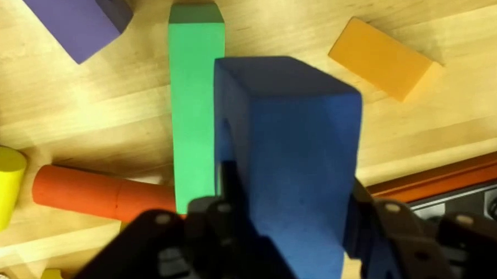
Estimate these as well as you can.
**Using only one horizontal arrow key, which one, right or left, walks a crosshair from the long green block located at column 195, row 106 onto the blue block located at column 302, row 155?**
right

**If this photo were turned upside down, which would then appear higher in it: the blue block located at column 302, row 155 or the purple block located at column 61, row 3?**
the blue block

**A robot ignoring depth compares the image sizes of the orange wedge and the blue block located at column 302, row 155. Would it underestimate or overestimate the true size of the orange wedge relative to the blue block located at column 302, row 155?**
underestimate

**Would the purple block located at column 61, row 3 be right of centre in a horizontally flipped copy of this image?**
yes

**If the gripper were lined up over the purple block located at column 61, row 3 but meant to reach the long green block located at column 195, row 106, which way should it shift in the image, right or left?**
right

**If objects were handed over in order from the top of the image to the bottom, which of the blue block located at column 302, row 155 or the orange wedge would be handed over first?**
the orange wedge

